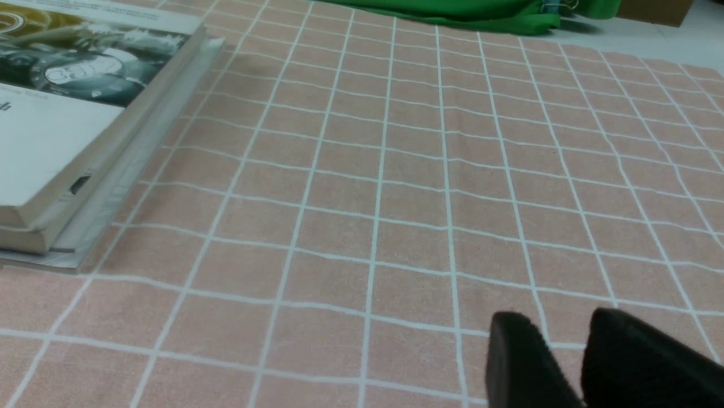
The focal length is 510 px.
Query: depth from camera for the spot at (11, 270)
A) 4 cm B) 27 cm C) 8 cm D) 15 cm
Result: B)
Query: Depth estimate for the spot at (460, 148), please.
A) 95 cm B) 43 cm C) 29 cm D) 64 cm
Result: B)
Query: How far does the camera sit from the spot at (466, 128)?
A) 16 cm B) 46 cm C) 78 cm D) 27 cm
Result: B)
Query: From the camera's point of view, which is nearer: the spot at (201, 60) or the spot at (136, 68)?
A) the spot at (136, 68) B) the spot at (201, 60)
Result: A)
Query: Depth reading at the spot at (257, 81)?
A) 180 cm B) 47 cm C) 92 cm D) 24 cm
Result: B)
Query: What's the distance to the spot at (492, 43) from the camera position?
A) 13 cm B) 63 cm C) 29 cm
Result: B)
Query: Please compute the straight-line distance between the spot at (201, 60) and the spot at (257, 81).
A) 4 cm B) 8 cm C) 5 cm D) 2 cm
Result: C)
